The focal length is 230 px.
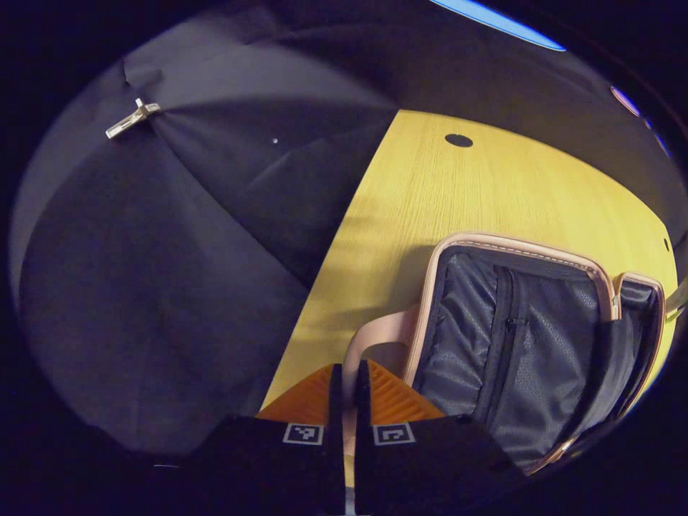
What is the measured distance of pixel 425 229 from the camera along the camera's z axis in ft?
0.825

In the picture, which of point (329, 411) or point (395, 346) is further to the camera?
point (395, 346)

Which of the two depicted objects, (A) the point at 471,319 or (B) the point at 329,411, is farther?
(A) the point at 471,319

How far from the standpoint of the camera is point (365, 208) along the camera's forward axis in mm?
280

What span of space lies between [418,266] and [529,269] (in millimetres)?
116

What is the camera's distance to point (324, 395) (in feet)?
0.299

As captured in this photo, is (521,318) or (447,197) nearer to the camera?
(521,318)

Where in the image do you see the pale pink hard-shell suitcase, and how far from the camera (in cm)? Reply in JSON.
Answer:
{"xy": [523, 251], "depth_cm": 15.3}

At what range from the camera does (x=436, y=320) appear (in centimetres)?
16.3

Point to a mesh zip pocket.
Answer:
(516, 337)

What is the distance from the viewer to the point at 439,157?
1.046 ft

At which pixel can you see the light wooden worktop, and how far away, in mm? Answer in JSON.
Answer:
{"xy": [466, 194], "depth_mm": 271}

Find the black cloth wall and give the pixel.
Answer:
(178, 251)

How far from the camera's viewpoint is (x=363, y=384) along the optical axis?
0.104m

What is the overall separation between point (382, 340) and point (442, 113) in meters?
0.537

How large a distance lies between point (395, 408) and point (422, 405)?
1.3 centimetres

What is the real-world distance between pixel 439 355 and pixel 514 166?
1.223 ft

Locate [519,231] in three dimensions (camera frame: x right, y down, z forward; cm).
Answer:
(22.5, -4.1, 22.9)

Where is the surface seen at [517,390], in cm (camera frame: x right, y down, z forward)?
(14.9, 12.9, 12.2)

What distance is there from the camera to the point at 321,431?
59 millimetres

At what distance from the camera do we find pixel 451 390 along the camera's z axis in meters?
0.134
